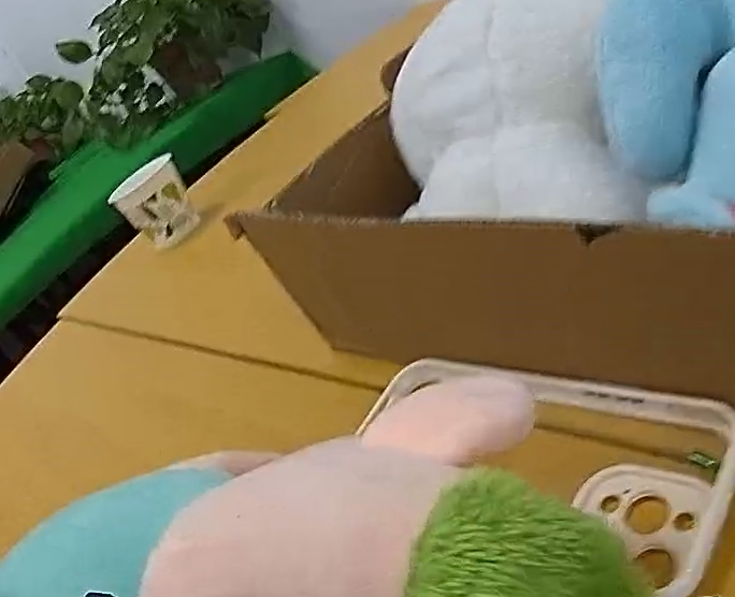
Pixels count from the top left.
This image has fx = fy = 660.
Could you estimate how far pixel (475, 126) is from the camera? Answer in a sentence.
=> Pixel (475, 126) sits about 9.8 inches away.
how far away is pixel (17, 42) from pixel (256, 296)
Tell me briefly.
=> About 84.6 inches, straight-line.
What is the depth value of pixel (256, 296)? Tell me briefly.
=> Close to 17.3 inches.
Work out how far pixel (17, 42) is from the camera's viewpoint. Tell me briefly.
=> Somewhere near 78.2 inches.
